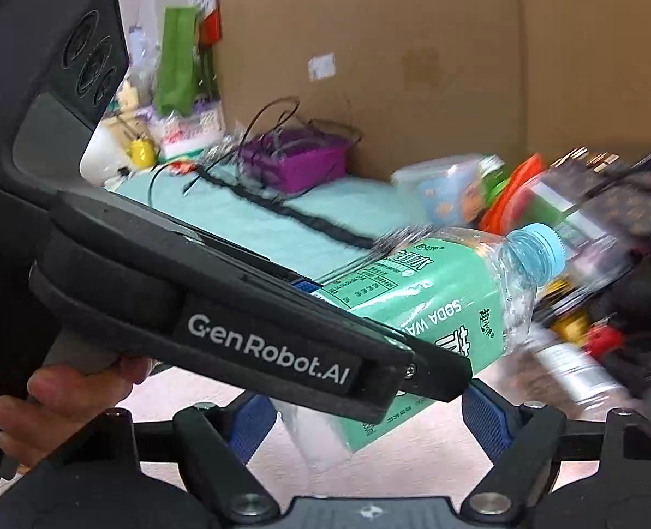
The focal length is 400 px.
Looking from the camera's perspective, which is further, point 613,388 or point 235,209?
point 235,209

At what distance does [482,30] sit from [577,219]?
0.993 ft

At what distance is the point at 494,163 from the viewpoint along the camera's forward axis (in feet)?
1.346

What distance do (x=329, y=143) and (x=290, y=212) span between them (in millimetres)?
186

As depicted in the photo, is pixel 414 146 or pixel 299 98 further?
pixel 299 98

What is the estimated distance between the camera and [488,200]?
1.302 ft

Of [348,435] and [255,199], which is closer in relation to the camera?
[348,435]

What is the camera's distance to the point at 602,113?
1.069 ft

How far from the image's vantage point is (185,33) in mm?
1083

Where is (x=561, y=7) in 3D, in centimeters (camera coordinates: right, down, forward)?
(23.3, -27.4, 31.0)

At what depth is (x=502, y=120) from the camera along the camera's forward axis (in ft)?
1.445

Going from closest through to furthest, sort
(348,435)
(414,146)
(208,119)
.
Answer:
(348,435), (414,146), (208,119)

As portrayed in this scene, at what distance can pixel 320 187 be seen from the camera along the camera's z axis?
0.685 m

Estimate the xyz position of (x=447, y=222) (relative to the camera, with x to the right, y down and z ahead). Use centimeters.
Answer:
(11.7, -4.1, 38.1)

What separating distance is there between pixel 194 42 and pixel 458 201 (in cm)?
112.6

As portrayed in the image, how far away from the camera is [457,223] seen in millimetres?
380

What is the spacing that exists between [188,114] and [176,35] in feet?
0.898

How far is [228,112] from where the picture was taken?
45.50 inches

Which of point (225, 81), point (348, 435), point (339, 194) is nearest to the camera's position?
point (348, 435)

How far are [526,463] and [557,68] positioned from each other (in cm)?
43.2

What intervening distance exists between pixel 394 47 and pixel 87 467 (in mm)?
608

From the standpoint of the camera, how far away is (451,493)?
6.94 inches

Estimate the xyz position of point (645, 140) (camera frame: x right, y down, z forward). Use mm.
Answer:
(305, -127, 294)
